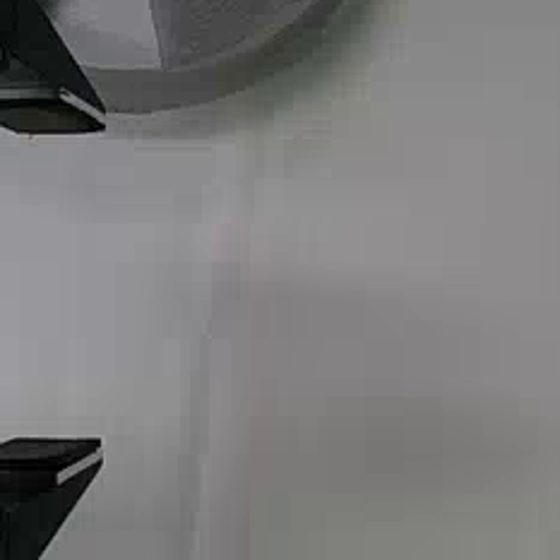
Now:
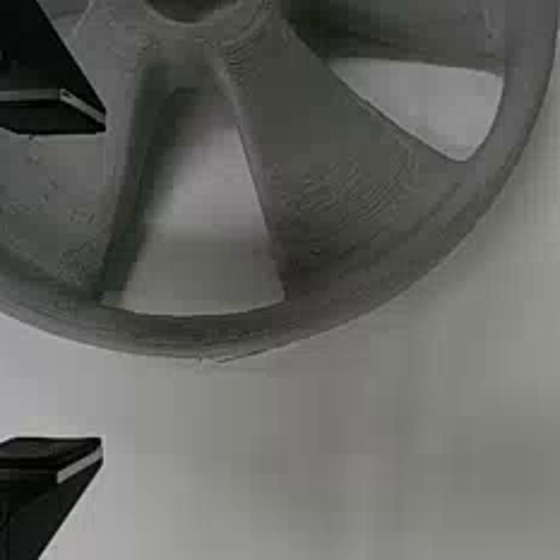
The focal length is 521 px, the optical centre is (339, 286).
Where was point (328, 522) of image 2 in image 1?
[183, 266]
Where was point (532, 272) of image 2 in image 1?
[354, 103]
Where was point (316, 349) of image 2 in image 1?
[184, 136]
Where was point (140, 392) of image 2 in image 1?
[38, 150]
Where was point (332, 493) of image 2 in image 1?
[188, 245]
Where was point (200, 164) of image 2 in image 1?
out of view
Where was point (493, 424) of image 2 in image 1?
[314, 209]
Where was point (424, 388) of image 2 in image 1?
[265, 176]
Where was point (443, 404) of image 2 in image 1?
[278, 190]
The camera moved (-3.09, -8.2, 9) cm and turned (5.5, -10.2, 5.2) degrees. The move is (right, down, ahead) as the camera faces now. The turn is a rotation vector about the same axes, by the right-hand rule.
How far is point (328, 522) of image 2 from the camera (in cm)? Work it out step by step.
Same point in image 1: (183, 266)
Lens distortion: small
Corrected for the turn = (183, 266) rotated by (-5.5, 10.2, -5.2) degrees = (281, 326)
Shift in y = 326 − 522 = -196 px
Pixels from centre = 326 − 286 = 40 px
Depth = (focal length × move down − pixels from centre × move ahead) / shift = (521 × (-8.2) − 40 × 9) / (-196) = (-4272.2 − 360) / (-196) = -4632.2 / (-196) = 23.6 cm
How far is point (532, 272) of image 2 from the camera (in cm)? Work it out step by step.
Same point in image 1: (354, 103)
Lens distortion: small
Corrected for the turn = (354, 103) rotated by (-5.5, 10.2, -5.2) degrees = (432, 150)
Shift in y = 150 − 272 = -122 px
Pixels from centre = 150 − 286 = -136 px
Depth = (focal length × move down − pixels from centre × move ahead) / shift = (521 × (-8.2) − (-136) × 9) / (-122) = (-4272.2 − (-1224)) / (-122) = -3048.2 / (-122) = 25.0 cm
